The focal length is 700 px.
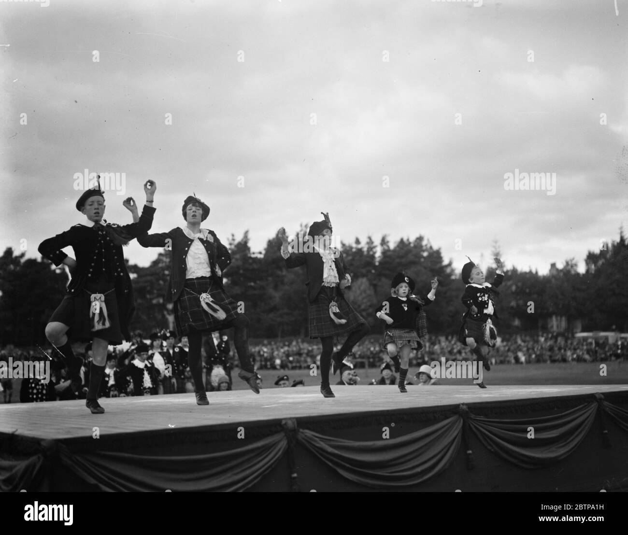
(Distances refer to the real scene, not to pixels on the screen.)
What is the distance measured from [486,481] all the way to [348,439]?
2310mm

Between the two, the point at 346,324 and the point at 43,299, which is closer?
the point at 346,324

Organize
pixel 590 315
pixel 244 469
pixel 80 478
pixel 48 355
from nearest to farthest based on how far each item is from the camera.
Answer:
pixel 80 478 < pixel 244 469 < pixel 48 355 < pixel 590 315

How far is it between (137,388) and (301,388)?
12.2 feet

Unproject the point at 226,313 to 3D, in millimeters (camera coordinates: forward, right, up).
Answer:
(7969, -986, -516)

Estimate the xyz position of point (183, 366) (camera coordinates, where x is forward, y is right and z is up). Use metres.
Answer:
(15.83, -2.93, -2.23)

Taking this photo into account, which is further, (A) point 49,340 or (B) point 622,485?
(B) point 622,485

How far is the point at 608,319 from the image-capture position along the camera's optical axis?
5997cm

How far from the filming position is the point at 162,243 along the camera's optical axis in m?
7.91

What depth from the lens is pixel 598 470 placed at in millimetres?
9695

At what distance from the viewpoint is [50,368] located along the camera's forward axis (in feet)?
43.7

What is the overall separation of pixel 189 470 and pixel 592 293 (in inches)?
2488

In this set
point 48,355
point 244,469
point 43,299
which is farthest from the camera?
point 43,299

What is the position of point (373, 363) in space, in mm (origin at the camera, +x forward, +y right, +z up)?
(41219, 3488, -5607)

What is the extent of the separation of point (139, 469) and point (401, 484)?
2.97m

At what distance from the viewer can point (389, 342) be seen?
11398mm

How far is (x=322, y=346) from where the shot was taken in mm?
8867

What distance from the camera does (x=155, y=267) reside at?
5328 centimetres

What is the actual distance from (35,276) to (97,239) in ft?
86.8

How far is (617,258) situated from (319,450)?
57227 mm

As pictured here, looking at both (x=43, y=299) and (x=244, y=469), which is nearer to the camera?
(x=244, y=469)

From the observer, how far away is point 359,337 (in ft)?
31.0

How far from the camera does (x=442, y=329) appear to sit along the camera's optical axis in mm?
66625
